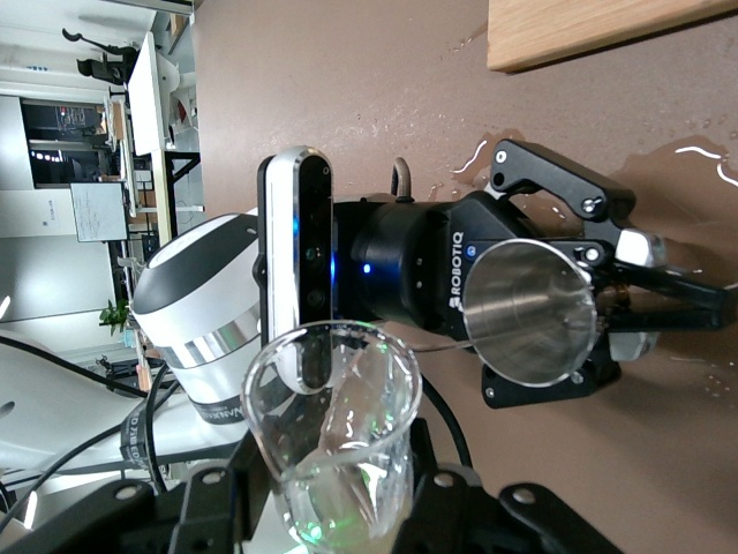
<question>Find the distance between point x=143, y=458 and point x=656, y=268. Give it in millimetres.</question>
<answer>It's about 348 millimetres.</answer>
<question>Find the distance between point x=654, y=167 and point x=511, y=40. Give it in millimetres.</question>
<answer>It's about 119 millimetres.</answer>
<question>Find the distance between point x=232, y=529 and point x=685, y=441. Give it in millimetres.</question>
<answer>It's about 238 millimetres.</answer>
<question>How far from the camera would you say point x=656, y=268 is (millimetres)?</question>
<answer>It's roughly 154 millimetres from the lens.</answer>
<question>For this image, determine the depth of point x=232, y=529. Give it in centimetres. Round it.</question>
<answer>Approximately 9 centimetres.</answer>
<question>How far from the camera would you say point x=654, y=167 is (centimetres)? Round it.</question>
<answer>The camera is 23 centimetres from point x=654, y=167.</answer>
